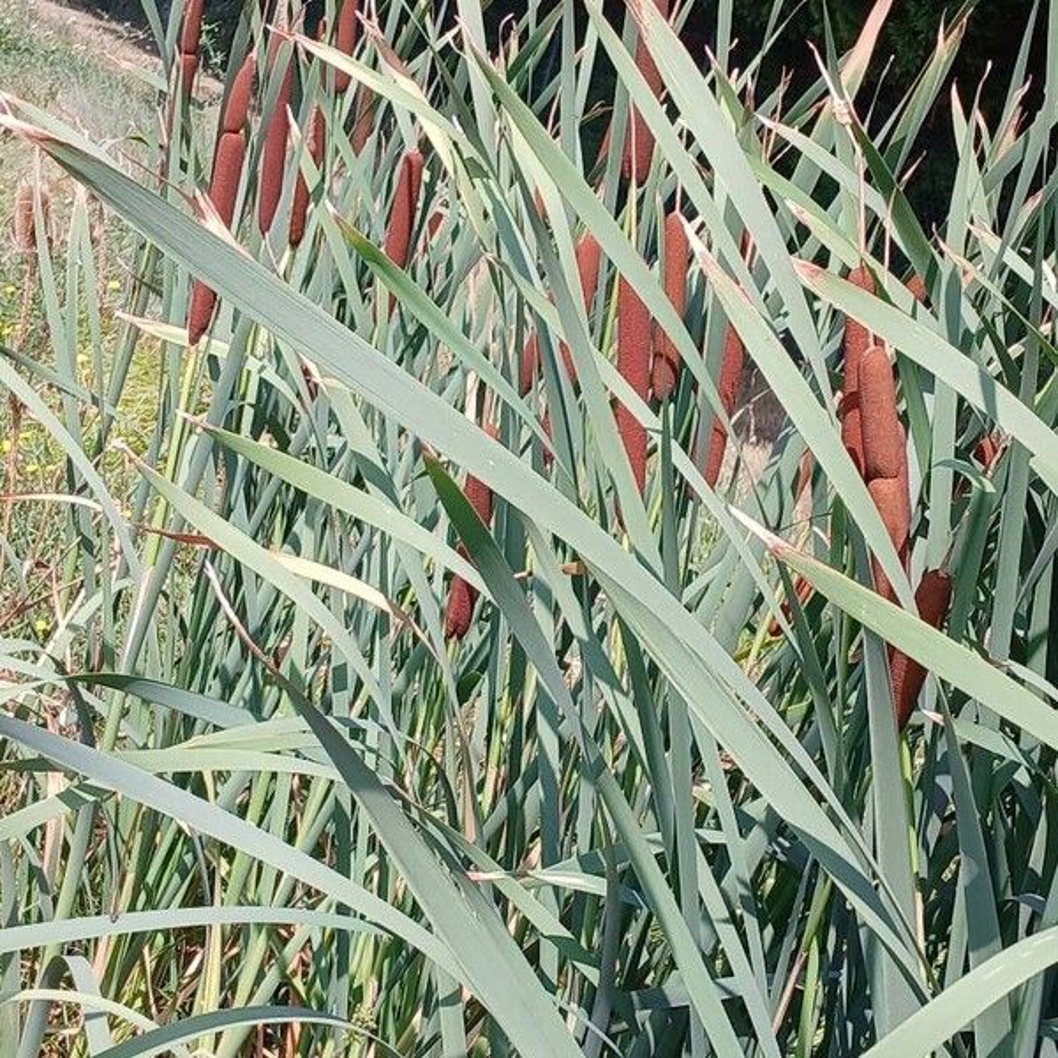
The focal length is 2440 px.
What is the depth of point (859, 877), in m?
1.652
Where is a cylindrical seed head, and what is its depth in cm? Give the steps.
Location: (850, 369)
Edges: (861, 265), (861, 473)
Span in the image = 473 - 265 = 208 px
True span ≈ 15.0 cm
Depth = focal length × true span / span in the image = 2440 × 15.0 / 208 = 176.0 cm
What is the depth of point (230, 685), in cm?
254.4
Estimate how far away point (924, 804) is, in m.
2.001
